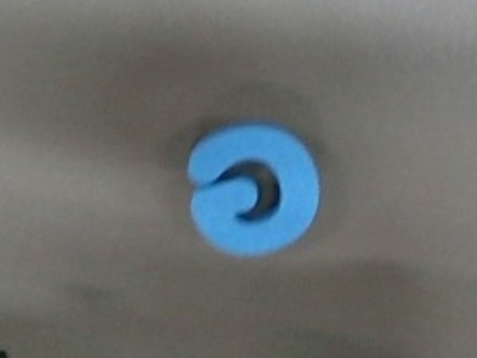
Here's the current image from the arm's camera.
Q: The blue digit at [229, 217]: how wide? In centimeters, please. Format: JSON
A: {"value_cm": 3.2}
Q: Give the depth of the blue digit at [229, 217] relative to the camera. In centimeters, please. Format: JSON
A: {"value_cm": 20.3}
